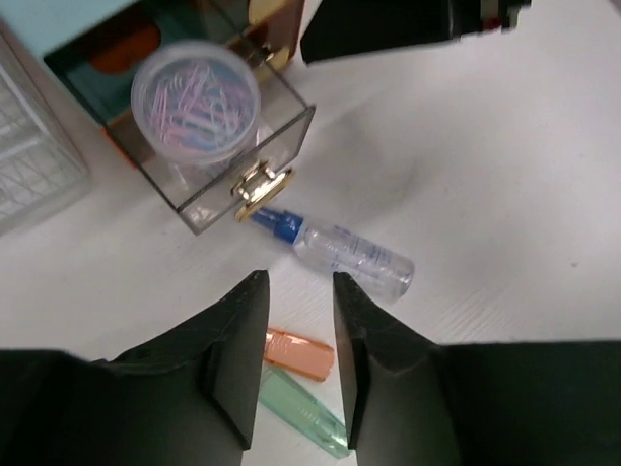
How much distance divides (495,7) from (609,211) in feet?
0.917

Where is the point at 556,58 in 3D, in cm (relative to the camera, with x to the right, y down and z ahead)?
(23.9, -16.9, 38.1)

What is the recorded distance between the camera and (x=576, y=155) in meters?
0.364

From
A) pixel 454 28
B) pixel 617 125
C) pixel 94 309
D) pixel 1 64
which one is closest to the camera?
pixel 454 28

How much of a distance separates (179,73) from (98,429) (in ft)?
0.608

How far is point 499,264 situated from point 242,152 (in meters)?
0.250

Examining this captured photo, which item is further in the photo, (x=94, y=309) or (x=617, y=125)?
(x=617, y=125)

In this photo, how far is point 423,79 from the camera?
356 mm

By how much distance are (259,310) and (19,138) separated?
10.86 inches

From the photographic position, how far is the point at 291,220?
0.293 meters

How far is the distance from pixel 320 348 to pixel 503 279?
168mm

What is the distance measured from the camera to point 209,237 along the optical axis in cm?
30.6

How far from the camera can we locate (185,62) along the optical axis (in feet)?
0.641

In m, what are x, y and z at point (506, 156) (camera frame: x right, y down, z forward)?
(0.176, -0.068, 0.354)

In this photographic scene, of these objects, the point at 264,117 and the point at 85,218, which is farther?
the point at 264,117

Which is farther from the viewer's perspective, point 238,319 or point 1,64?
point 1,64

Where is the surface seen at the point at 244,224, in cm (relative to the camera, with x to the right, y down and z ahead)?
(-5.2, -0.6, 31.1)

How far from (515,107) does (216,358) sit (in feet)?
1.248

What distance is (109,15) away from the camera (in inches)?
6.76

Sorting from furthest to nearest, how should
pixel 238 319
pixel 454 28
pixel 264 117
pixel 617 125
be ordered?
pixel 617 125 > pixel 264 117 > pixel 454 28 > pixel 238 319

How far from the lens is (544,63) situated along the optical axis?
377 millimetres

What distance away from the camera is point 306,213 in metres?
0.320

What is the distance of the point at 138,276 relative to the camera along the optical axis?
0.294 m
